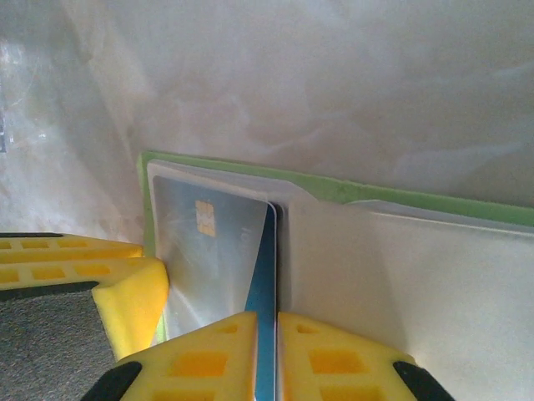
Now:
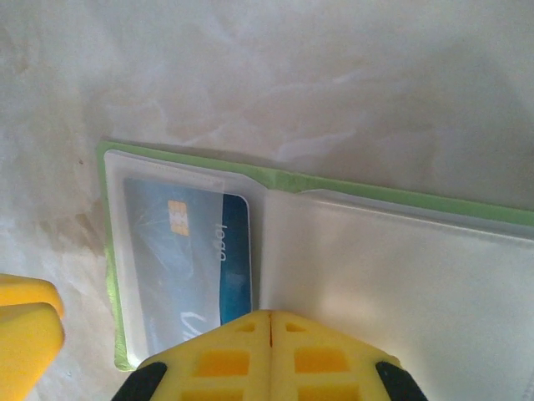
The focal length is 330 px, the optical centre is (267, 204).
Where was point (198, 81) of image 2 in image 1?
[290, 71]
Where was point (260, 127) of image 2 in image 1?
[372, 131]
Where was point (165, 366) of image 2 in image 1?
on the gripper
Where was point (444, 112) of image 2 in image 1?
out of view
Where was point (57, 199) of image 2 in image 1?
[117, 198]
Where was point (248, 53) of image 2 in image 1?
[363, 33]
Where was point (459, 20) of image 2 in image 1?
out of view
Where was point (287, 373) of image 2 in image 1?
on the gripper
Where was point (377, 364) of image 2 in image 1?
on the gripper
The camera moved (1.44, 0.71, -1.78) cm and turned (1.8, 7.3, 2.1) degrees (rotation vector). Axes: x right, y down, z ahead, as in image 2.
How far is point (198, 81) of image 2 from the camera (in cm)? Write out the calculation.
Match in image 1: (290, 71)
Lens distortion: small
Corrected for the turn = (290, 71) rotated by (-1.8, -7.3, -2.1) degrees = (243, 83)
Disparity in x = 243 − 198 = 45 px
Pixels from centre = 243 − 267 = -24 px
Depth = (focal length × move right − pixels from centre × move ahead) ÷ disparity = (330 × 1.44 − (-24) × (-1.78)) ÷ 45 = (475.2 − 42.72) ÷ 45 = 432.48 ÷ 45 = 9.6 cm
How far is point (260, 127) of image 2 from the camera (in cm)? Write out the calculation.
Match in image 1: (372, 131)
Lens distortion: small
Corrected for the turn = (372, 131) rotated by (-1.8, -7.3, -2.1) degrees = (324, 141)
Disparity in x = 324 − 260 = 64 px
Pixels from centre = 324 − 267 = 57 px
Depth = (focal length × move right − pixels from centre × move ahead) ÷ disparity = (330 × 1.44 − 57 × (-1.78)) ÷ 64 = (475.2 − (-101.46)) ÷ 64 = 576.66 ÷ 64 = 9.0 cm
